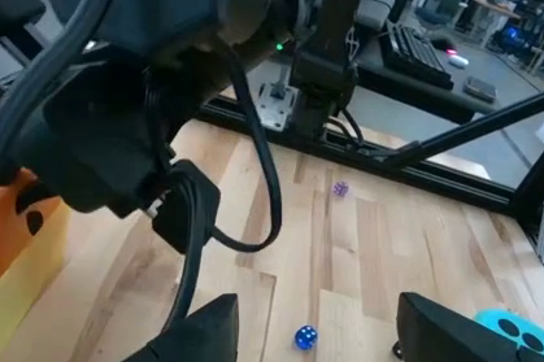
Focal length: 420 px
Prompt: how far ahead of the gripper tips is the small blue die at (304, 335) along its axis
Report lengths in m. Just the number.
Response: 0.202

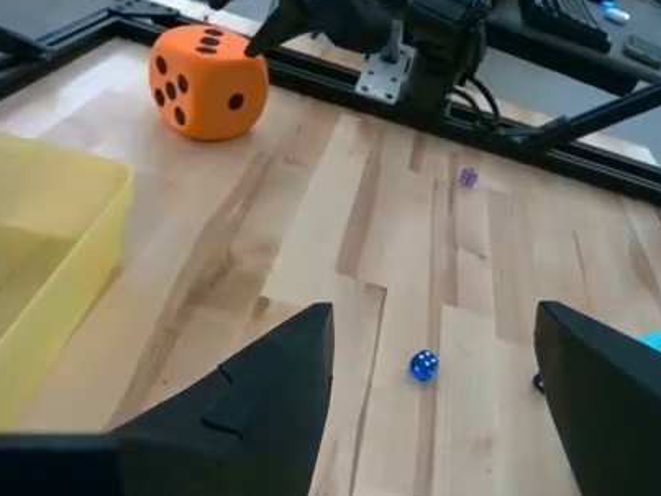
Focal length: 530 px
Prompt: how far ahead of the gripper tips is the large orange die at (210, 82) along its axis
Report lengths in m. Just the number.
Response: 0.372

